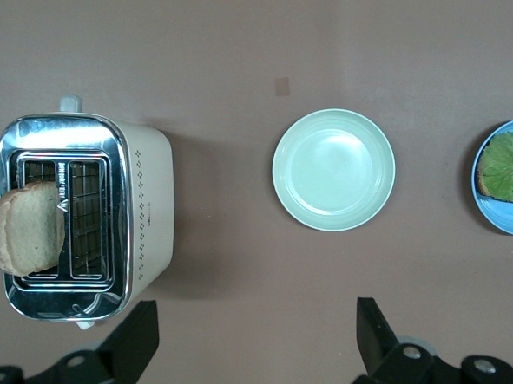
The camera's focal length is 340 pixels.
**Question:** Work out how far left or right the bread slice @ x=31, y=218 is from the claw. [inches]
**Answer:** It's 10.6 in left.

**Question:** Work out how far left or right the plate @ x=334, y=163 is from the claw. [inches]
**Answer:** It's 3.9 in right.

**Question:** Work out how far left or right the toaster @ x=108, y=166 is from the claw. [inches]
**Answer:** It's 7.4 in left.

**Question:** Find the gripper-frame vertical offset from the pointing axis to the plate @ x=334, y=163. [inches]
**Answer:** Move the gripper 2.1 in up.

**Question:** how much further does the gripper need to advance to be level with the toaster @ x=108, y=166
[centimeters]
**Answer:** The toaster @ x=108, y=166 is 22.9 cm ahead.

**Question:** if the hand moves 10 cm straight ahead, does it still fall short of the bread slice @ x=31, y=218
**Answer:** Yes.

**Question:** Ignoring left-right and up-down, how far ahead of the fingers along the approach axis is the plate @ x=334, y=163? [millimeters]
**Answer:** Around 404 mm to go.

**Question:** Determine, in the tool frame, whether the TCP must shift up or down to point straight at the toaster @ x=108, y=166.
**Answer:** It's up.

